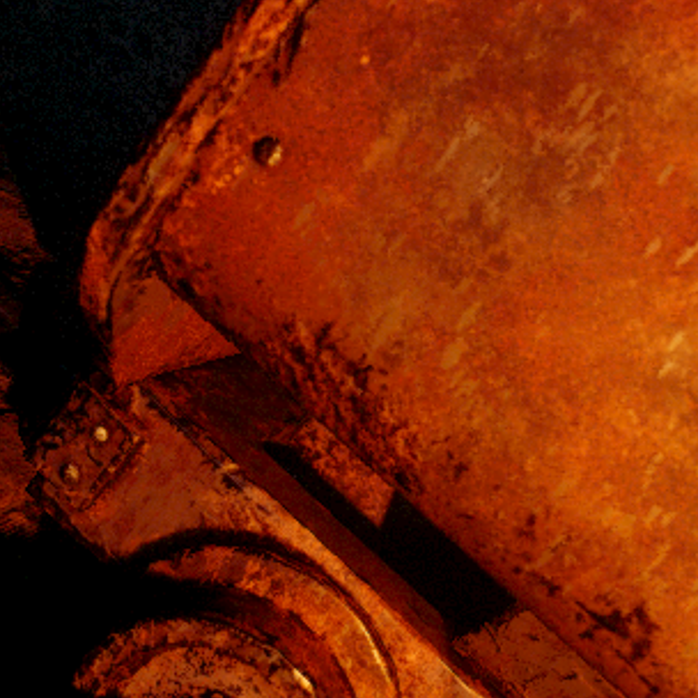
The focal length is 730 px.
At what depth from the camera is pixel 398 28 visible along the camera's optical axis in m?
0.62

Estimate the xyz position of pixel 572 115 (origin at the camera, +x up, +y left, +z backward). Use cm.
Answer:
(19, -19, -59)

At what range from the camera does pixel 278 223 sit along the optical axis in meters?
0.67

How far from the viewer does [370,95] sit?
64 cm

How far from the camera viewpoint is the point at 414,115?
2.05ft

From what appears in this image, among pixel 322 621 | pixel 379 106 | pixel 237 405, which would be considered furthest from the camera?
pixel 237 405

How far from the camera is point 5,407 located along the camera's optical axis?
1674mm

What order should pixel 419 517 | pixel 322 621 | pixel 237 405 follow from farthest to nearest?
pixel 419 517 → pixel 237 405 → pixel 322 621

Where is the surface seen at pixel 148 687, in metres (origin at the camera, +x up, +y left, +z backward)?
(-0.41, 0.23, -0.94)

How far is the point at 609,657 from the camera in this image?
2.18 feet

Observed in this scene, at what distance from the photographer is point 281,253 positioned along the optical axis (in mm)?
680

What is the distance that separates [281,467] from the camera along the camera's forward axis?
1070 millimetres

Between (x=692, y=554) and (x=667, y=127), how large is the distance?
0.36 meters

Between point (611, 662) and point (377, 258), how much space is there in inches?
16.9

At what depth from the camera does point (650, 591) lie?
0.62 metres

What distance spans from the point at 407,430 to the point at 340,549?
0.38 meters

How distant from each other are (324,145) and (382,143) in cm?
5

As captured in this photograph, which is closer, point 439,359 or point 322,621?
point 439,359

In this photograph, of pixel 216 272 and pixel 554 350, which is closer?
pixel 554 350

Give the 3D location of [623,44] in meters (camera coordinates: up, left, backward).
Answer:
(0.25, -0.23, -0.57)

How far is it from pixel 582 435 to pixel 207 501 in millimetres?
571

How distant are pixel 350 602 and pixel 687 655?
426 millimetres
